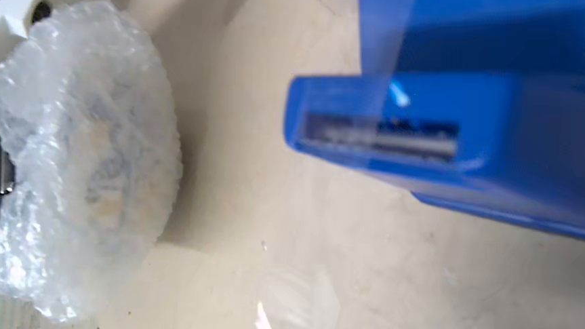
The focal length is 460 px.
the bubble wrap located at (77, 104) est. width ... 6.5cm
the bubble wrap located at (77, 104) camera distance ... 16.9cm
